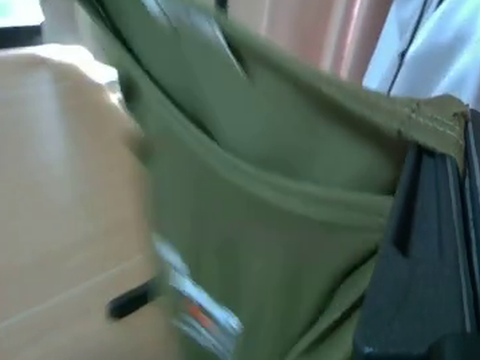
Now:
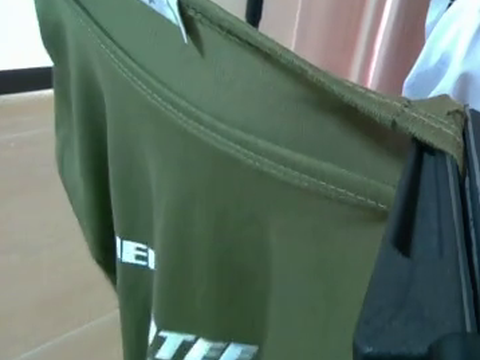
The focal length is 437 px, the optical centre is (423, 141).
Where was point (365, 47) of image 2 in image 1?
[342, 15]
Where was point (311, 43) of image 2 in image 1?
[286, 10]
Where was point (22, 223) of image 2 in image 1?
out of view
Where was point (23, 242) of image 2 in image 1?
out of view
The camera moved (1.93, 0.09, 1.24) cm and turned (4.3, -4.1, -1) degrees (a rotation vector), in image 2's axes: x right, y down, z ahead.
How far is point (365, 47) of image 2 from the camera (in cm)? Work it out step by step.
Same point in image 1: (342, 15)
Lens distortion: small
With the camera's turn undone = (342, 15) rotated by (-4.3, 4.1, 1) degrees = (377, 50)
Shift in x = 377 - 365 = 12 px
Pixels from centre = 377 - 423 = -46 px
Depth = (focal length * move right - pixels from centre * move ahead) / shift = (437 * 1.93 - (-46) * 1.24) / 12 = (843.41 - (-57.04)) / 12 = 900.45 / 12 = 75.0 cm
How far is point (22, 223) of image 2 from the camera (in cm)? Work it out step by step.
Same point in image 1: out of view, so can't triangulate
Depth ~ 107.7 cm
